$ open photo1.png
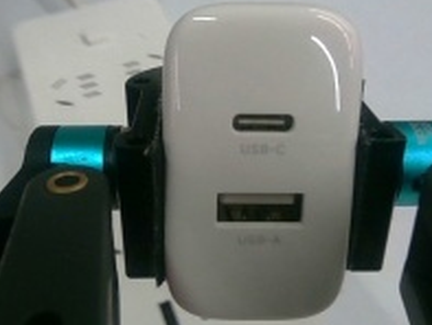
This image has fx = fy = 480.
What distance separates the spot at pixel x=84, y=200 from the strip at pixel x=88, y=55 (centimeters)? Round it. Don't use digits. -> Twenty centimetres.
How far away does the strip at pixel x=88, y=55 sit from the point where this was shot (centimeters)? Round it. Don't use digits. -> Twenty-six centimetres.
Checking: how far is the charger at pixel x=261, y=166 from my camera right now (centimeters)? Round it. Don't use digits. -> Nine centimetres.
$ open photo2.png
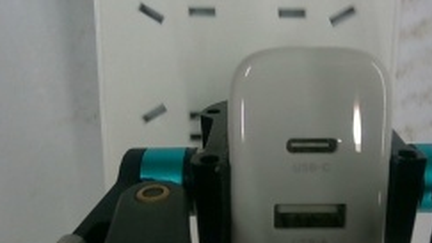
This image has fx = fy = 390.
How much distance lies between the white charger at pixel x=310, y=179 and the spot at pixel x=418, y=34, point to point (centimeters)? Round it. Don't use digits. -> Eight centimetres.
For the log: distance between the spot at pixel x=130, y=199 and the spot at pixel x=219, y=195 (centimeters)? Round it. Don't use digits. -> Two centimetres.
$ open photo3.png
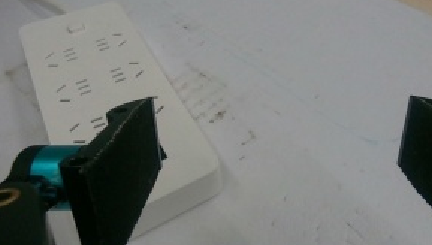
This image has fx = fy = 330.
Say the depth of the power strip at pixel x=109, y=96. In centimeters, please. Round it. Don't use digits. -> Twenty-four centimetres.
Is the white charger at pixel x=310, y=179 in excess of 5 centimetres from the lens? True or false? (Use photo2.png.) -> True.
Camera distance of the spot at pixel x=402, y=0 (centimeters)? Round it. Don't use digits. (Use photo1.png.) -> Thirty-four centimetres.
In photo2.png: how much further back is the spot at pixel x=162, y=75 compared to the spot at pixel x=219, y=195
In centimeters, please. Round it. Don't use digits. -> Three centimetres.
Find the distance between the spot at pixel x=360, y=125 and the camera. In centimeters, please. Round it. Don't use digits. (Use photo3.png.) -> Twenty-four centimetres.
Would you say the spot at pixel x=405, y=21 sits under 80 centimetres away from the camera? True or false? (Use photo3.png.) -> True.
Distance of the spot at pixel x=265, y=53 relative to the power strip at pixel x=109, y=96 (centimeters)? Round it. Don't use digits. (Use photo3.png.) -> Fifteen centimetres.
